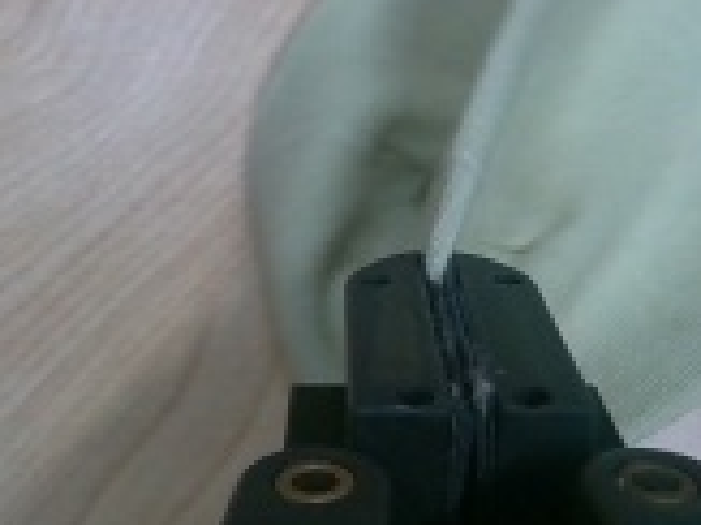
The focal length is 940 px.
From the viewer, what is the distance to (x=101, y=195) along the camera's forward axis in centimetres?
13.1

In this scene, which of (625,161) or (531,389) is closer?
(531,389)

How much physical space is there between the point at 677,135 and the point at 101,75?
8.5 cm

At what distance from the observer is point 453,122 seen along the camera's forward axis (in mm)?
125

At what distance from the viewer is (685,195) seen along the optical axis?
135mm

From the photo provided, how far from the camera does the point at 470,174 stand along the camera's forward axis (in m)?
0.115

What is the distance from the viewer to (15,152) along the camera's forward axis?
131 millimetres

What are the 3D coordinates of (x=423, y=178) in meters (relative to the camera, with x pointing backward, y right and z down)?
(-0.124, 0.009, -0.011)

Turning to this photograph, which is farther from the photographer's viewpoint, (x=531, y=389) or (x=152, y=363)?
(x=152, y=363)

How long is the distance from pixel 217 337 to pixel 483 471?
0.057m

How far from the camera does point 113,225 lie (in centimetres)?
13.0

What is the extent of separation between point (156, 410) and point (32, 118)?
0.150 ft

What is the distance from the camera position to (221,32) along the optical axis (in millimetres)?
143

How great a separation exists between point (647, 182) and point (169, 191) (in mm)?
68

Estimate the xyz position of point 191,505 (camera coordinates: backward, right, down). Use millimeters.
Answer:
(-119, -21, 31)

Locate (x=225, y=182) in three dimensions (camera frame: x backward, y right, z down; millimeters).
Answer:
(-135, -18, -11)

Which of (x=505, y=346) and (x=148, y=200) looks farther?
(x=148, y=200)

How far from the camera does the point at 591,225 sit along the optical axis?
127mm

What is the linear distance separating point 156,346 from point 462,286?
1.84 inches

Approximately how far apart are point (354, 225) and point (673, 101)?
5.5 centimetres

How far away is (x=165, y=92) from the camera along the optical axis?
0.453 ft
